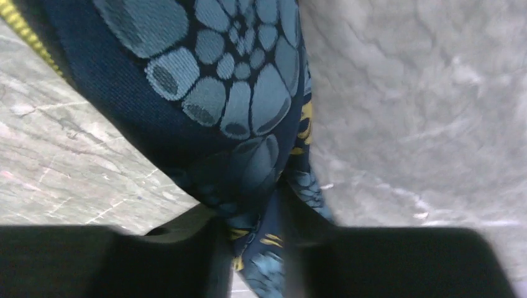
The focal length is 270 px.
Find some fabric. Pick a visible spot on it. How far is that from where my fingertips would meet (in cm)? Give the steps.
Where the fingertips would meet: at (257, 181), depth ≈ 14.9 cm
Fabric: at (189, 68), depth ≈ 6.0 cm
Forward = object depth - fingertip depth = 6.0 - 14.9 = -8.9 cm
Right of the fingertips ≈ -1.2 cm
Down from the fingertips ≈ -3.6 cm
Distance = √(forward² + right² + down²) = √((-8.9)² + (-1.2)² + (-3.6)²) = 9.7 cm
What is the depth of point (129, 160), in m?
0.142
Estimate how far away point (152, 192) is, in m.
0.164
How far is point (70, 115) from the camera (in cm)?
11.9
